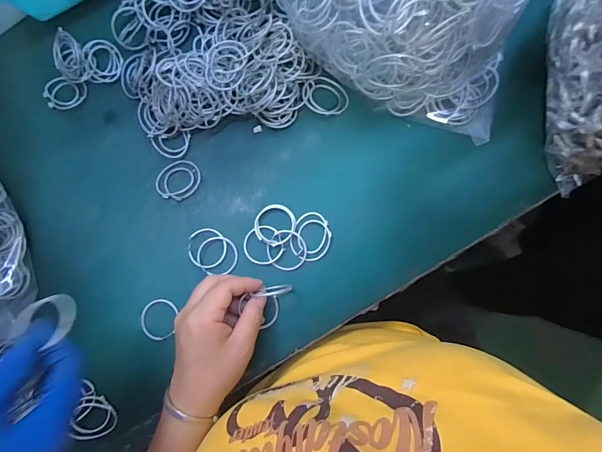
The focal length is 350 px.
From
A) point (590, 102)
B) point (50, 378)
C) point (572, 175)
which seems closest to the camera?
point (50, 378)

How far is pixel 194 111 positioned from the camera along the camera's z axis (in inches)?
13.71

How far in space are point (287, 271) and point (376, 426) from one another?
17.2 centimetres

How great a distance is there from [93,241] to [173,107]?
0.545 feet

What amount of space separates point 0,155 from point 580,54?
1.830ft

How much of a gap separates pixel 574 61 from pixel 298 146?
240mm

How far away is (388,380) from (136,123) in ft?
1.127

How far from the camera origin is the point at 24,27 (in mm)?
385

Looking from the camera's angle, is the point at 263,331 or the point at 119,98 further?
the point at 119,98

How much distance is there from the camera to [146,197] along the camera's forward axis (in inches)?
14.06

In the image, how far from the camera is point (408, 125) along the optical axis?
371mm

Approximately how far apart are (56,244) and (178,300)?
5.95 inches

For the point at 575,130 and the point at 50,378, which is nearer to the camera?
the point at 50,378

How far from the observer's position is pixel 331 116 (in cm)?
36.9

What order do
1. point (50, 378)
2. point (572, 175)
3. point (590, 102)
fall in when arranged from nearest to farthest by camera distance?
1. point (50, 378)
2. point (590, 102)
3. point (572, 175)

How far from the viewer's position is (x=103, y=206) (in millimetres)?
361

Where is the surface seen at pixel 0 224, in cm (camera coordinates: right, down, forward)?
(-30.7, -0.2, 33.9)

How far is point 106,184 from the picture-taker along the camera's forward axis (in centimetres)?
36.3

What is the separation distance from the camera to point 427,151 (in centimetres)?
37.1

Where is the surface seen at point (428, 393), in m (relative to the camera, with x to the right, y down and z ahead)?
(0.078, 0.104, 0.216)

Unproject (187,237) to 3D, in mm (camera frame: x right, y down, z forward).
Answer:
(-117, 12, 353)

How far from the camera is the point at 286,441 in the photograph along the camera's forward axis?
0.720ft

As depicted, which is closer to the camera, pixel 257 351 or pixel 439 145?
pixel 257 351
